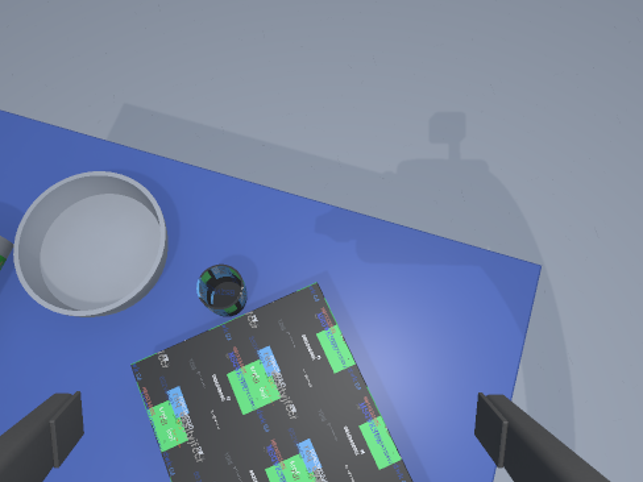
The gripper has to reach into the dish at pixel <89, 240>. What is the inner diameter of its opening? 5.2 in.
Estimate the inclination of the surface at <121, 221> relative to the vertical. 90 degrees.
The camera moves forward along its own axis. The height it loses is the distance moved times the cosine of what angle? 21 degrees.
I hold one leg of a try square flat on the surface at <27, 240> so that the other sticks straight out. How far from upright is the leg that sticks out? 80 degrees.
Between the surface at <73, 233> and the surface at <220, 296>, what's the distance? 6.3 in.
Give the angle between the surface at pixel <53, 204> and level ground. 78 degrees.
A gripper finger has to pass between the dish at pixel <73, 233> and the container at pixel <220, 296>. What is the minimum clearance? 1.7 in.
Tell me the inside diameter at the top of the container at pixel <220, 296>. 1.4 in.
